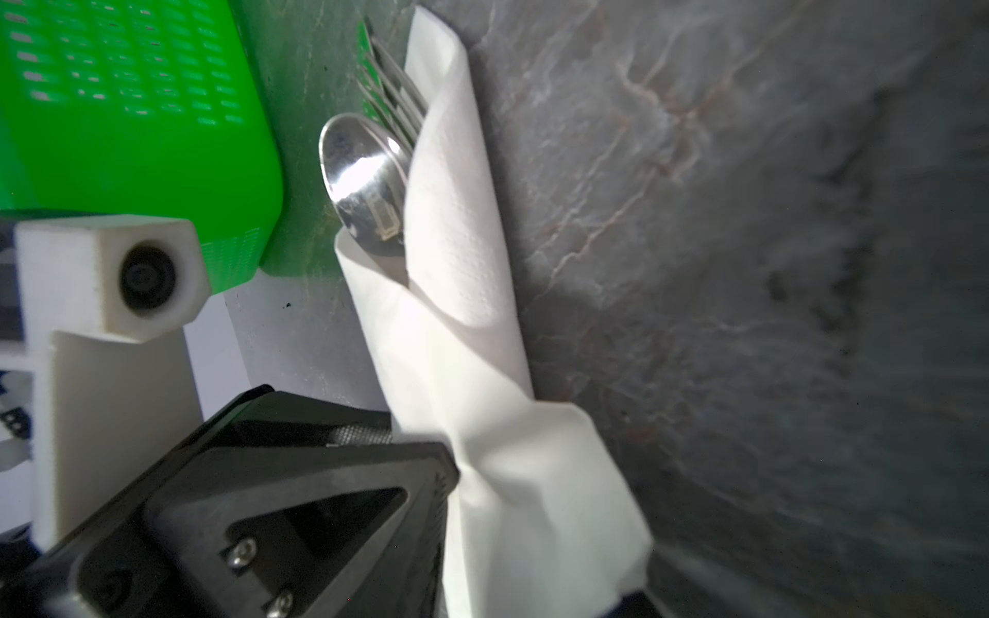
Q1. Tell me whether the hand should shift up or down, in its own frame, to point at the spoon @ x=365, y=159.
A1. up

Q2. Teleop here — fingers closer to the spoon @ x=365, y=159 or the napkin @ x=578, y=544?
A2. napkin

